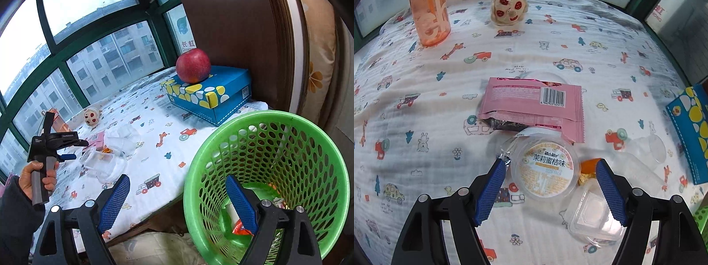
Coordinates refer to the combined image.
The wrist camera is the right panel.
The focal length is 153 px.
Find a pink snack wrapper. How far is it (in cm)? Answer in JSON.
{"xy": [535, 108], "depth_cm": 17.2}
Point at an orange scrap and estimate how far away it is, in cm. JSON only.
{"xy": [588, 168], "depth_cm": 16.9}
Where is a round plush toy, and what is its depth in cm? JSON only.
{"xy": [509, 8], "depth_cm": 22.1}
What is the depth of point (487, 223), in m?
0.133
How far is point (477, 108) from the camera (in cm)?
18.5
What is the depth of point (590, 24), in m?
0.353
